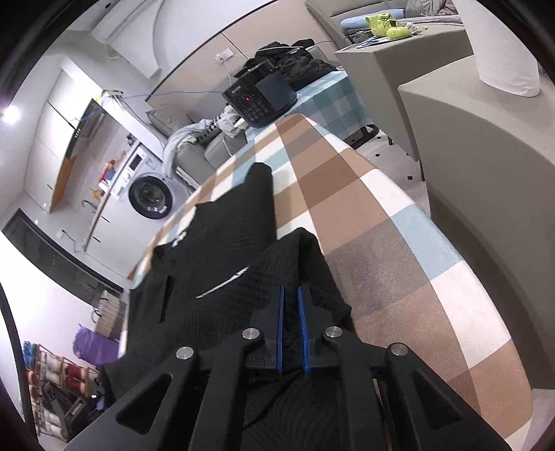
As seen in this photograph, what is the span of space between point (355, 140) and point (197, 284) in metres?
1.057

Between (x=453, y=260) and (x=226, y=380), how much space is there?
0.153m

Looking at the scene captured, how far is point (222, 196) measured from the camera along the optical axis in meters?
0.393

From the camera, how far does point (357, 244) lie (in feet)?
0.581

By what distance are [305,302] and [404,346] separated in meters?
0.053

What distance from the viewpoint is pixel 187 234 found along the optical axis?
16.55 inches

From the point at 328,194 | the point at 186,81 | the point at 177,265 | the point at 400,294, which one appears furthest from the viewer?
the point at 186,81

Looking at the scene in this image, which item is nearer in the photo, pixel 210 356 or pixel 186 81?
pixel 210 356

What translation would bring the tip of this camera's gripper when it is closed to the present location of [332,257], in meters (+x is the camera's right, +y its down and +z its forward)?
(0.041, -0.018, 0.056)

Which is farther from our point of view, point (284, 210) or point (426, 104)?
point (284, 210)

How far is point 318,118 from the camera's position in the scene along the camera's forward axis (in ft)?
2.911

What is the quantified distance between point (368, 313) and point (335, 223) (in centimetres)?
9.6

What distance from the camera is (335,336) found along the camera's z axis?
0.076 meters

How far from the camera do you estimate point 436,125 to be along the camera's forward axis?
155 millimetres

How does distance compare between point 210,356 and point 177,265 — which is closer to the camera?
point 210,356

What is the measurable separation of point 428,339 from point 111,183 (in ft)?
8.859

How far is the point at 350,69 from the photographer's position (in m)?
0.606

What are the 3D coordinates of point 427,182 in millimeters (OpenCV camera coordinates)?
(214, -83, 259)

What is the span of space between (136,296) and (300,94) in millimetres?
1146

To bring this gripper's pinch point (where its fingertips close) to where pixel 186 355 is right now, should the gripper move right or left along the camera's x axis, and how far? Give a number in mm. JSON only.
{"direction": "left", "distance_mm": 38}

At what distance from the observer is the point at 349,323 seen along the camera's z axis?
0.140m

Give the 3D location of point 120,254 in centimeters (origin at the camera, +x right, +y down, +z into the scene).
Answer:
(-240.7, 24.7, 239.8)

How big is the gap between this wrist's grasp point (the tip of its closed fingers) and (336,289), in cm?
4.6

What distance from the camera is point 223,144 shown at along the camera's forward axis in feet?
5.259

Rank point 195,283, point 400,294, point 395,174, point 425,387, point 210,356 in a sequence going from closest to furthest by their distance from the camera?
point 425,387 < point 210,356 < point 400,294 < point 195,283 < point 395,174

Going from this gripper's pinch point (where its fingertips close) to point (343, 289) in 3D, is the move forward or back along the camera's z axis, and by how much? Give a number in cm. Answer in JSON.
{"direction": "forward", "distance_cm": 3.3}

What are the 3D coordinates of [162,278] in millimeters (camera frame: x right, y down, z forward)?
(-247, 83, 369)
